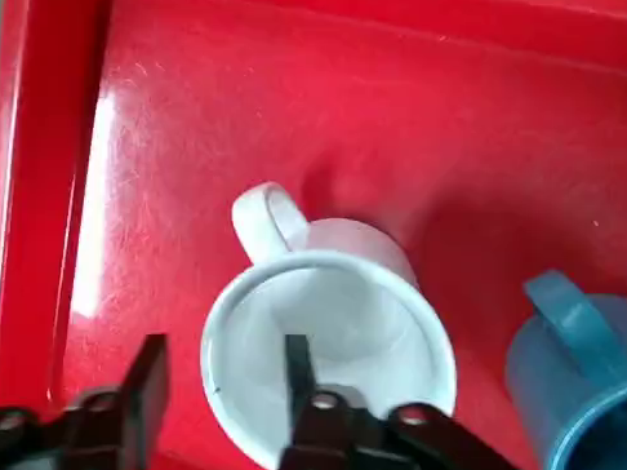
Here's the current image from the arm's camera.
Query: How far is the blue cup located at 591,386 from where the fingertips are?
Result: The blue cup located at 591,386 is located 104 mm from the end effector's fingertips.
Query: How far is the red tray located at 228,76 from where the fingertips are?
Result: The red tray located at 228,76 is located 113 mm from the end effector's fingertips.
